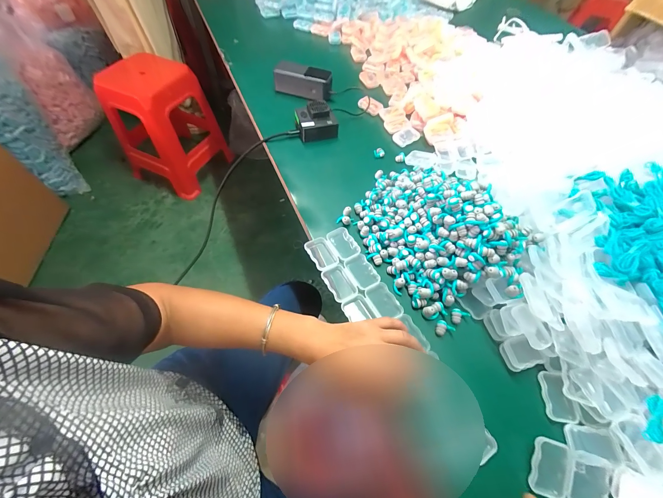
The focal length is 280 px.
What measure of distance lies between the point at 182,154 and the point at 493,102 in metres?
1.329

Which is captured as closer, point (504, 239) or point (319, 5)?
point (504, 239)

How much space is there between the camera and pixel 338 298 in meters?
0.400

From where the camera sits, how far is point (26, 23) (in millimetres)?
1647

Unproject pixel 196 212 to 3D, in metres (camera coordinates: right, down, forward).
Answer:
(-0.709, -0.194, 1.482)

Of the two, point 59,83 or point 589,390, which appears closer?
point 589,390

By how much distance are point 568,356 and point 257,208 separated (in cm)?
133.5

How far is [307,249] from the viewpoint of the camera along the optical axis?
44.0 centimetres

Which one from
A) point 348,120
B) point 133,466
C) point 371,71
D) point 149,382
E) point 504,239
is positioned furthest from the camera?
point 371,71

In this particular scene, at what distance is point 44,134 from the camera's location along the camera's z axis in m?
1.447

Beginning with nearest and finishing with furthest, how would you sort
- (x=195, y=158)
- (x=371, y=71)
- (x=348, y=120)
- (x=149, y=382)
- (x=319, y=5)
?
1. (x=149, y=382)
2. (x=348, y=120)
3. (x=371, y=71)
4. (x=319, y=5)
5. (x=195, y=158)

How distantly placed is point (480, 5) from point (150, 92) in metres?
1.355

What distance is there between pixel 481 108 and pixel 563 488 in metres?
0.621

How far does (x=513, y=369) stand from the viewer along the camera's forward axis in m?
0.364

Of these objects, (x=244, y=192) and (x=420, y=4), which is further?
(x=244, y=192)

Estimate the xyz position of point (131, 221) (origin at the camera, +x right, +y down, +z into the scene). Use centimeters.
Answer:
(-100.9, -13.8, 141.8)

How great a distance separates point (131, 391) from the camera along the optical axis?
28.5 cm

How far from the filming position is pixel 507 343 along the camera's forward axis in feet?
1.236

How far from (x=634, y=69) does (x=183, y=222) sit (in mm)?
1563

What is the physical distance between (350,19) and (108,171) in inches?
63.00

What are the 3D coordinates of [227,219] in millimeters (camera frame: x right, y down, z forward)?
(-515, -144, 1388)

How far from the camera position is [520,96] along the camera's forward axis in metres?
0.565

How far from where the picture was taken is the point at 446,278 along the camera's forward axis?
1.302 ft
